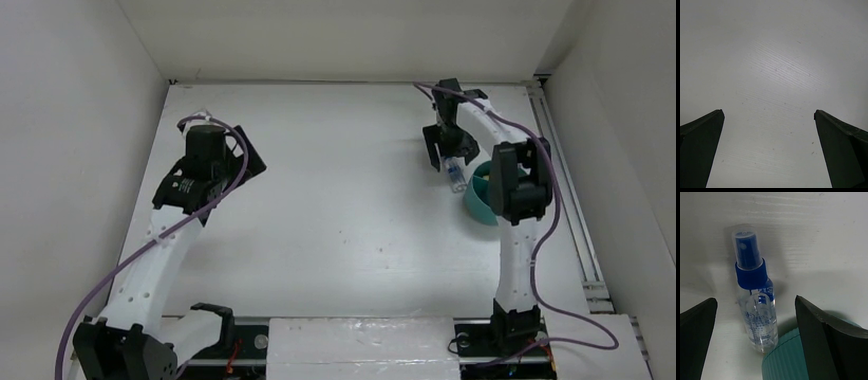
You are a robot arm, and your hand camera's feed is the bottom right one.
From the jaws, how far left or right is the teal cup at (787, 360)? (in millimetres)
right by 31 mm
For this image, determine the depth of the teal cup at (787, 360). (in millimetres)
approx. 173 mm
